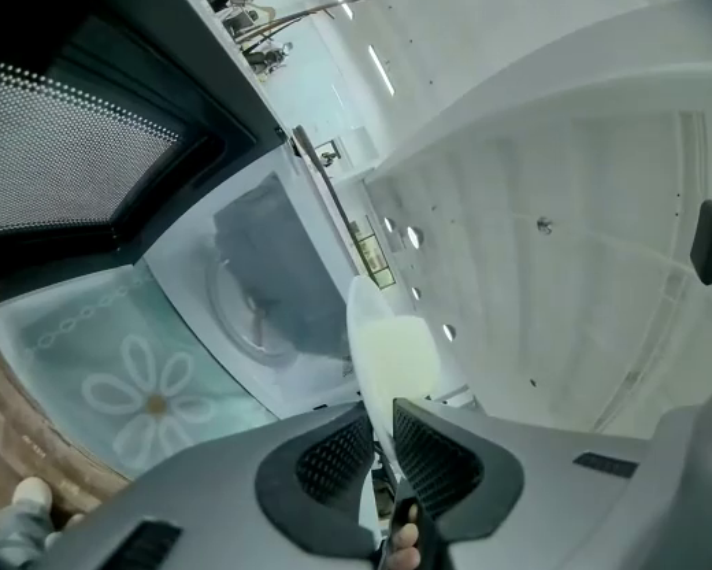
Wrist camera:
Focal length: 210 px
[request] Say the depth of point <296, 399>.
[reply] I'd estimate 0.298 m.
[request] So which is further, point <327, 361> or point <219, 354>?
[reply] My answer is point <327, 361>.
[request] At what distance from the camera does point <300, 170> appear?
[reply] Depth: 0.182 m.
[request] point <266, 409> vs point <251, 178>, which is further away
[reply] My answer is point <266, 409>.
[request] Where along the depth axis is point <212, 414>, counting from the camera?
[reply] Approximately 0.218 m.
